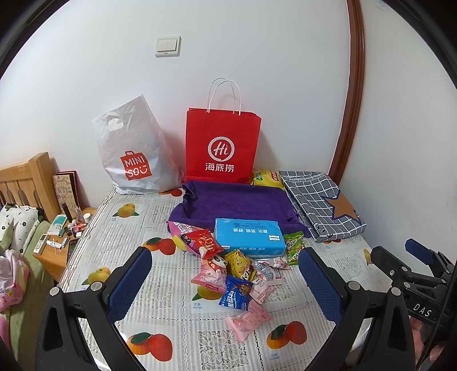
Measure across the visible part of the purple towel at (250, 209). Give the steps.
True span: about 34.5 cm
Edges: (179, 204), (297, 213)
Span in the image = sqrt((297 - 179)^2 + (213 - 204)^2) = 118 px
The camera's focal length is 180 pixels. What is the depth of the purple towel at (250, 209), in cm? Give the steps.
Depth = focal length * true span / span in the image = 180 * 34.5 / 118 = 52.6 cm
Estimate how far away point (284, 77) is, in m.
0.53
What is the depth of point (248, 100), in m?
0.58
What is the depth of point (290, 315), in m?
0.27
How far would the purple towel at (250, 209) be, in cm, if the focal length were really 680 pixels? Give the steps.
Depth = focal length * true span / span in the image = 680 * 34.5 / 118 = 198.8 cm
